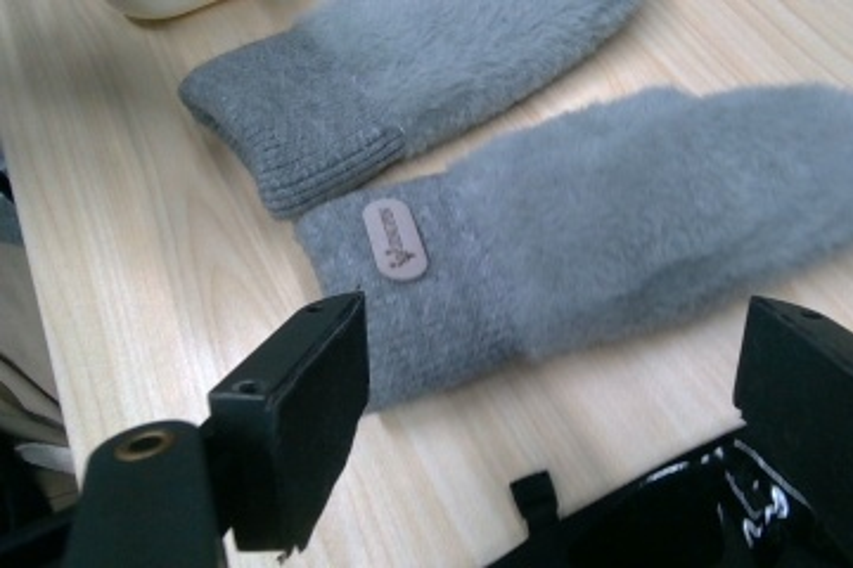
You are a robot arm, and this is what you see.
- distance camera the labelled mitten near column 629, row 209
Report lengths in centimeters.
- roughly 17.5 cm
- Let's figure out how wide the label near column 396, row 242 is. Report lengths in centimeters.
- roughly 1.6 cm
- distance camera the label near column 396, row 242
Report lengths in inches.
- roughly 6.8 in
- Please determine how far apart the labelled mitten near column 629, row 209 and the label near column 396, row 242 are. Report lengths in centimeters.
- roughly 7.9 cm
